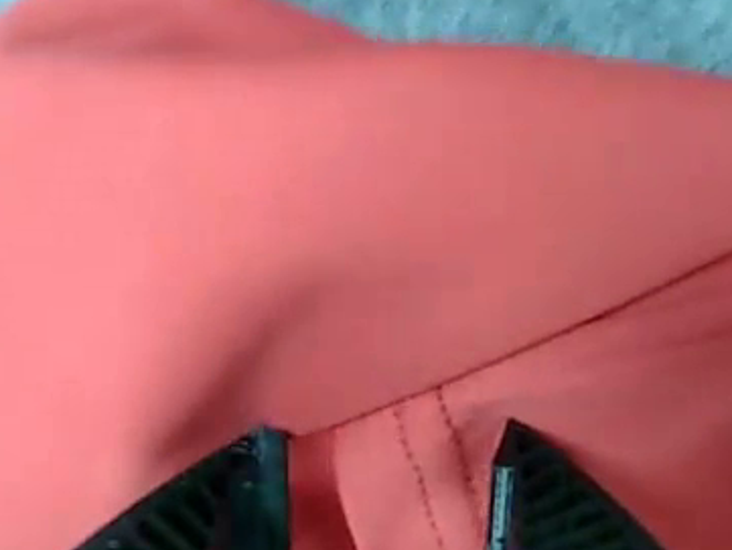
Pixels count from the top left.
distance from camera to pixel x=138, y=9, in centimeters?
Approx. 11.8 centimeters

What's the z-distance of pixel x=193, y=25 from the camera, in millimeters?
Approx. 118 millimeters

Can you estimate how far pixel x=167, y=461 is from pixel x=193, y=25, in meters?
Approx. 0.060 meters

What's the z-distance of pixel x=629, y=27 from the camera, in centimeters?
Approx. 12.9 centimeters

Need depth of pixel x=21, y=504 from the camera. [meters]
Approx. 0.130 meters

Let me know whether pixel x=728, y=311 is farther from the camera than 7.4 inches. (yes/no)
No

